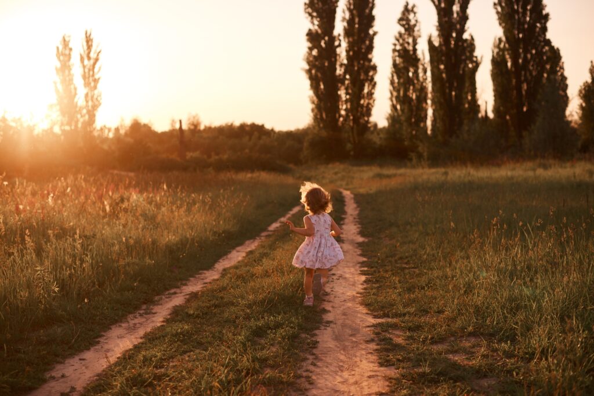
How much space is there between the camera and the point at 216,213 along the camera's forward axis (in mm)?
13156

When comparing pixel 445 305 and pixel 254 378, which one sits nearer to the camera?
pixel 254 378

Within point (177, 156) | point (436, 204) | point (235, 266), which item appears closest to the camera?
point (235, 266)

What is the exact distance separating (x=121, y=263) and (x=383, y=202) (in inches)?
488

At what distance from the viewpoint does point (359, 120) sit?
140ft

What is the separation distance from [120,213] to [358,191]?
1529 cm

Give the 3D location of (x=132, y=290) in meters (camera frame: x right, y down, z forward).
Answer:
(-2.53, 1.43, 7.18)

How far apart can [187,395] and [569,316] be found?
3.91m

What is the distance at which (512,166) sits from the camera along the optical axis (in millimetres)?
25297

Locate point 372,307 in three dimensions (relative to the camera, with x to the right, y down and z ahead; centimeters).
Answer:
(101, 147, 625)

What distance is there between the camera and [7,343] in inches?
200

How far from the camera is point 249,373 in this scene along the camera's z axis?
4.30 m

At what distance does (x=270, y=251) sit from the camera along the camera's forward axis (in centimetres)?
991

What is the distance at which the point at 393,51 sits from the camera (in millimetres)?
46000

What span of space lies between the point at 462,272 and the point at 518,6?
31.9 metres

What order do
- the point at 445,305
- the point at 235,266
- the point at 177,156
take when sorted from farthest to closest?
the point at 177,156 > the point at 235,266 > the point at 445,305

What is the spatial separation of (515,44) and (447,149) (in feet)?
27.9

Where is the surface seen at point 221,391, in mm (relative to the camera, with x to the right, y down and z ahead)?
(-629, 1606, 3879)

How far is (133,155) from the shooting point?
39062mm

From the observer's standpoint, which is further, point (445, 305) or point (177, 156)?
point (177, 156)

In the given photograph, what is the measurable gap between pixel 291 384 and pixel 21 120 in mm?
25337

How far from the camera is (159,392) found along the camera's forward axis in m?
3.92
